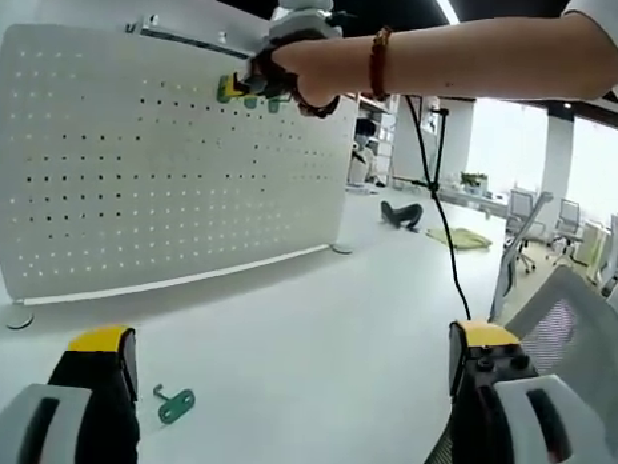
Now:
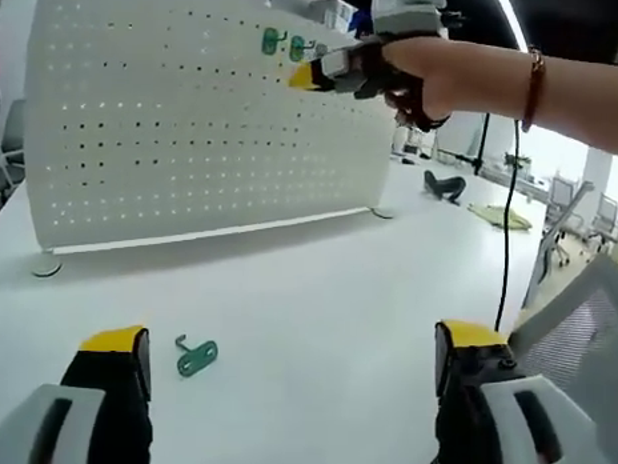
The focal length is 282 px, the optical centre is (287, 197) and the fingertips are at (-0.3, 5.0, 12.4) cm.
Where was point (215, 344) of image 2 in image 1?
[191, 392]
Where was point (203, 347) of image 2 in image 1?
[181, 396]
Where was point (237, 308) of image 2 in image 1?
[209, 355]
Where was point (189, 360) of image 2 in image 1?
[169, 409]
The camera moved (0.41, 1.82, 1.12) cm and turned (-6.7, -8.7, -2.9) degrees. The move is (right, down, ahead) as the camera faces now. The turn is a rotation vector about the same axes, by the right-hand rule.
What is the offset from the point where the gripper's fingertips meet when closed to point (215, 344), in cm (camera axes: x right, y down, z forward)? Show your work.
In image 1: (191, 392)
Lens distortion: too large to triangulate
Depth by eye ~ 22.4 cm
Right of the camera ~ -6.5 cm
Down from the camera ~ 13.2 cm
Offset = (right, down, depth) - fingertips = (-6.5, 13.2, 22.4) - (-0.3, 5.0, 12.4) = (-6.2, 8.2, 10.0) cm
Between the fingers? no
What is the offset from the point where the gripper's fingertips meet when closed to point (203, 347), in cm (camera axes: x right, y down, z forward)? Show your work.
In image 1: (181, 396)
Lens distortion: too large to triangulate
Depth by eye ~ 21.4 cm
Right of the camera ~ -7.3 cm
Down from the camera ~ 13.1 cm
Offset = (right, down, depth) - fingertips = (-7.3, 13.1, 21.4) - (-0.3, 5.0, 12.4) = (-7.0, 8.1, 9.0) cm
Between the fingers? no
